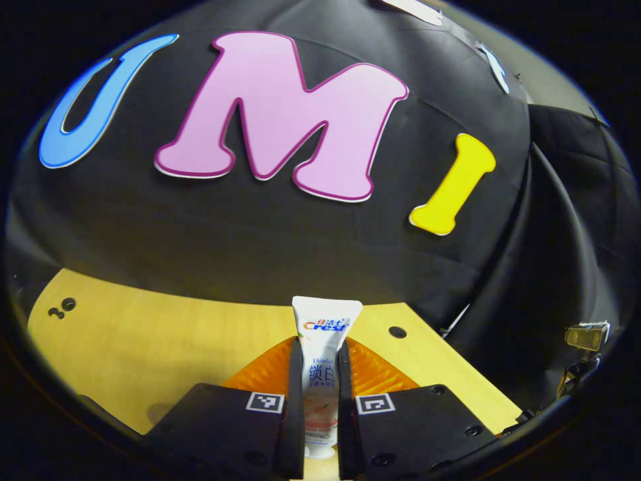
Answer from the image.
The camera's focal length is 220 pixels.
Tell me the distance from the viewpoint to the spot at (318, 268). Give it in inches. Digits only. 17.6
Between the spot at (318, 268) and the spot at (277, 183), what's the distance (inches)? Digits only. 8.7
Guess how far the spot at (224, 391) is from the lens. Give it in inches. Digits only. 2.2
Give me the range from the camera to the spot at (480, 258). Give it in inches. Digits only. 24.4
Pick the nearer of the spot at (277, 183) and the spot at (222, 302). spot at (277, 183)
